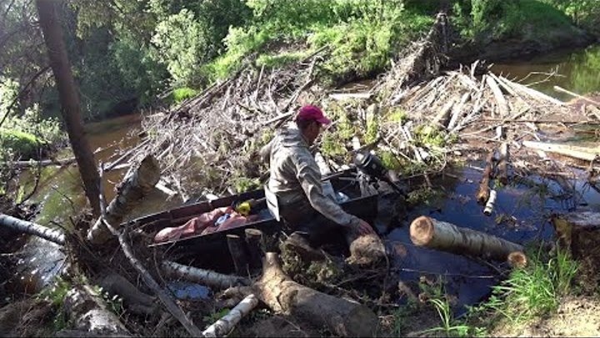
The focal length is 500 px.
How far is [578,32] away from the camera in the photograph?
20.2 m

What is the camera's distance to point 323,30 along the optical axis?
18.7m

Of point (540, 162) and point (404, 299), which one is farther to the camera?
point (540, 162)

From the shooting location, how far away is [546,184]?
26.6ft

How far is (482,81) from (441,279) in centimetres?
839

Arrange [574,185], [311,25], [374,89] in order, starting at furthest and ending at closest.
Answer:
[311,25] > [374,89] > [574,185]

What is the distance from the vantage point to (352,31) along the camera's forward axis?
17.1 meters

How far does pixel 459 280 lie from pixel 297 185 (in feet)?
7.54

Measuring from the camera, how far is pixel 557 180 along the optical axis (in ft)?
26.6

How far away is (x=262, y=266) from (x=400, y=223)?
2.74 meters

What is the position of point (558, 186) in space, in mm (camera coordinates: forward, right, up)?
(8016, 4149, -281)

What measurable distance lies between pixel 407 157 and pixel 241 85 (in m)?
7.25

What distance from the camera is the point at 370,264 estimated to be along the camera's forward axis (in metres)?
5.86

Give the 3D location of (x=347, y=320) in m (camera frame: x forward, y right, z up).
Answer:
(4.32, 0.41, -1.31)

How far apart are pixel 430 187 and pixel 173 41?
1577cm

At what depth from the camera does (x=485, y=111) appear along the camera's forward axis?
1123 cm

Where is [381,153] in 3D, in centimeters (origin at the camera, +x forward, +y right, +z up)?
(978, 159, 29)

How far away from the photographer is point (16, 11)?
7.88m

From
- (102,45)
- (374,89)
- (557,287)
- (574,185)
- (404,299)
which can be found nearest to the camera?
(557,287)

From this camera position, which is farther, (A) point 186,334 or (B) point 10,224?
(B) point 10,224

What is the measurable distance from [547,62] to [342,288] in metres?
15.6

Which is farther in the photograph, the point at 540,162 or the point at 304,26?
the point at 304,26

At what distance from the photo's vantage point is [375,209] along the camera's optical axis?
7.23 meters
